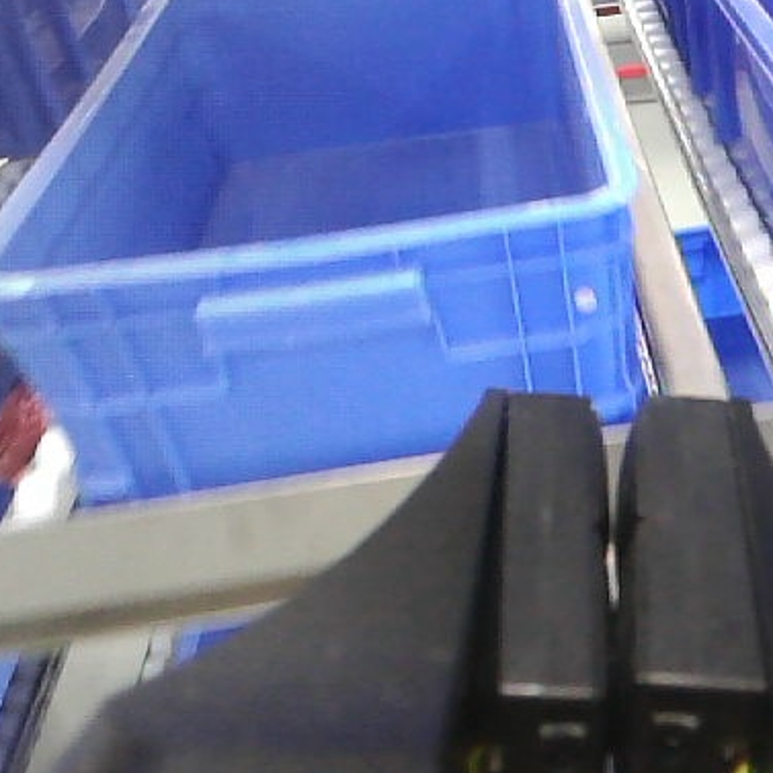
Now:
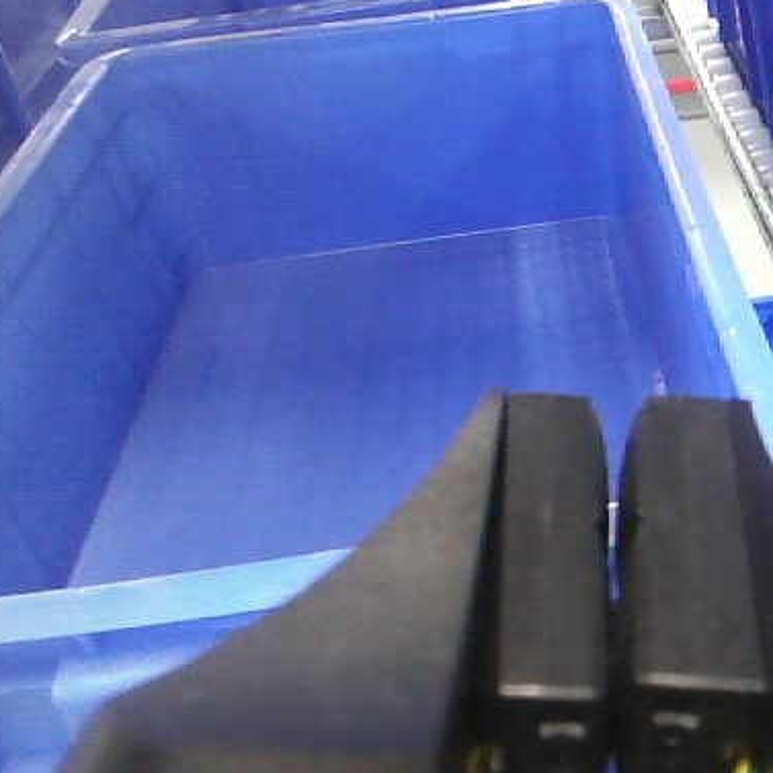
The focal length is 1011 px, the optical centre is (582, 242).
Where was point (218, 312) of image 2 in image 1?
[250, 191]
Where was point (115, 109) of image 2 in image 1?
[175, 30]
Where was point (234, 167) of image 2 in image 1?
[262, 79]
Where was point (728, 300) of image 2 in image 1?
[604, 119]
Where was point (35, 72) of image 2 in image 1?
[85, 21]
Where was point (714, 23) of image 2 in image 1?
out of view
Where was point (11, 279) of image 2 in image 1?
[120, 134]
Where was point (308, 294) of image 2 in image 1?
[319, 178]
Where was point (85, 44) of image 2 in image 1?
out of view
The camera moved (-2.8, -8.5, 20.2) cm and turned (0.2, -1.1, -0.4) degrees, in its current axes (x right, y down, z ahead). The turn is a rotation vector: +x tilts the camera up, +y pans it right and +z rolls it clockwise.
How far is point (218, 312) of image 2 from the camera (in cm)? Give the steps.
Same point in image 1: (250, 191)
Lens distortion: small
Without the rotation = (250, 191) rotated by (-0.2, 1.1, 0.4) degrees = (272, 193)
Parallax in y = 193 - 312 = -119 px
Pixels from centre = 193 - 242 = -49 px
Depth = (focal length * move down - pixels from centre * move ahead) / parallax = (1011 * (-8.5) - (-49) * 20.2) / (-119) = (-8593.5 - (-989.8)) / (-119) = -7603.7 / (-119) = 63.9 cm
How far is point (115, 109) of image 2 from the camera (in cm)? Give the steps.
Same point in image 1: (175, 30)
Lens distortion: small
Without the rotation = (175, 30) rotated by (-0.2, 1.1, 0.4) degrees = (199, 33)
Parallax in x = 199 - 115 = 84 px
Pixels from centre = 199 - 582 = -383 px
Depth = (focal length * move right - pixels from centre * move ahead) / parallax = (1011 * (-2.8) - (-383) * 20.2) / 84 = (-2830.8 - (-7736.6)) / 84 = 4905.8 / 84 = 58.4 cm
